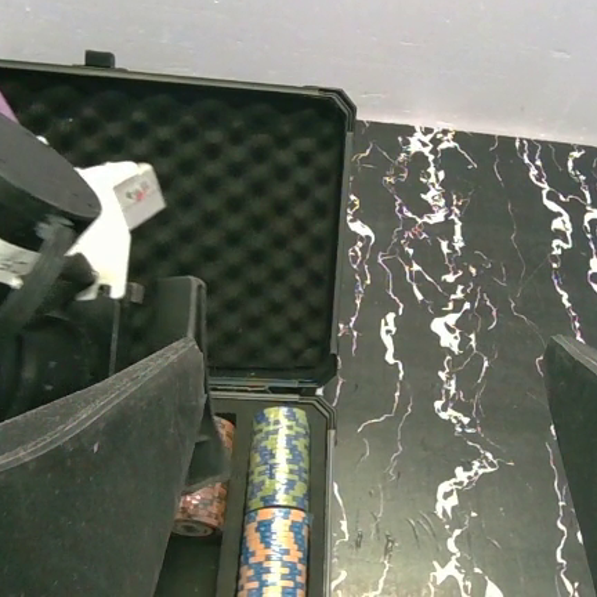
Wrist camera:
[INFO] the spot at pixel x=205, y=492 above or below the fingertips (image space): below
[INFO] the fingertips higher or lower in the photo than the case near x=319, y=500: higher
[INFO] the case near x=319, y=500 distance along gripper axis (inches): 2.1
